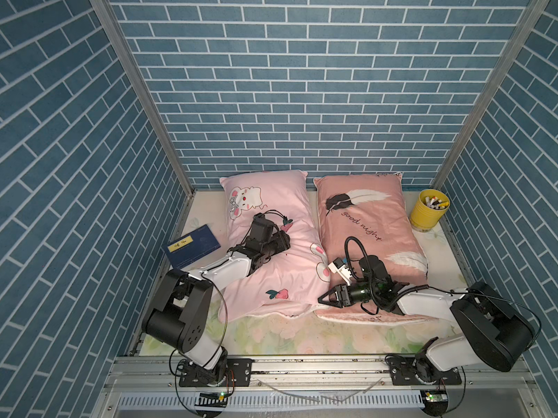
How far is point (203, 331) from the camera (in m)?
0.495
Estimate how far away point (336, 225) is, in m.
1.014
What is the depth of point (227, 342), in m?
0.809
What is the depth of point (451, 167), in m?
1.136
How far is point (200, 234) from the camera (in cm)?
105.8
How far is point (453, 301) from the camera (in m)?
0.502
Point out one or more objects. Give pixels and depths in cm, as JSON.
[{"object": "aluminium base rail", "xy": [387, 384], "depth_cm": 74.5}, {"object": "yellow pen holder cup", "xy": [429, 207], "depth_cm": 99.4}]
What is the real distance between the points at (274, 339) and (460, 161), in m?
1.009
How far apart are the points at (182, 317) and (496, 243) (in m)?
0.970
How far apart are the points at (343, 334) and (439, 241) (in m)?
0.567
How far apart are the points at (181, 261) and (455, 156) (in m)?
1.199
